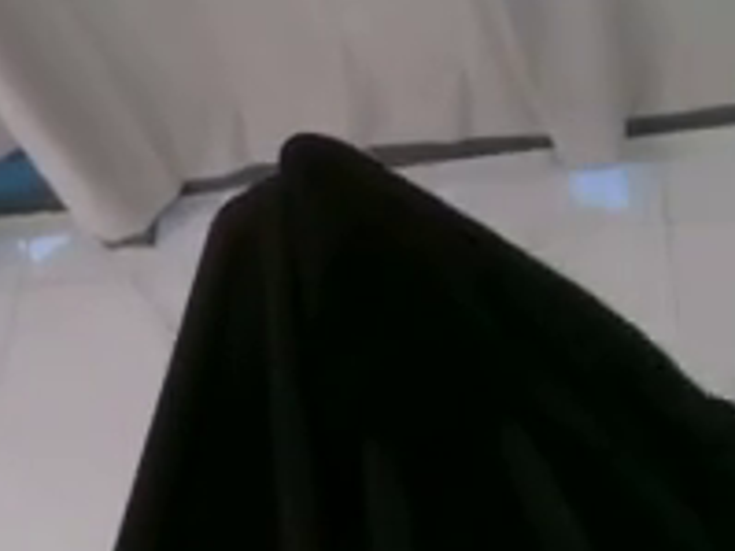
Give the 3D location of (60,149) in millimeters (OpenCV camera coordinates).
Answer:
(-356, -144, 1345)

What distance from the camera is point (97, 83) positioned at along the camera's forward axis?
1.335 metres

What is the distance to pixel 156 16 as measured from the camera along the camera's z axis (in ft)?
4.275

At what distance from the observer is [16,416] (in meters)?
1.404

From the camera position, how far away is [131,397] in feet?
4.499

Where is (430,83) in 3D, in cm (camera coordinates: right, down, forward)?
(6.4, -21.6, 136.9)

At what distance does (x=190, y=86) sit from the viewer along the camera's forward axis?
1394mm

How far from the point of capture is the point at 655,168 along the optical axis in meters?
1.374

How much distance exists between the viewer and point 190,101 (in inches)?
55.66

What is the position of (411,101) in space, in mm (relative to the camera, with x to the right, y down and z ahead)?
(44, -200, 1396)

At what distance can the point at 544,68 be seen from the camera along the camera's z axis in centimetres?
128.6

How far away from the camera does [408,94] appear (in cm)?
138.9
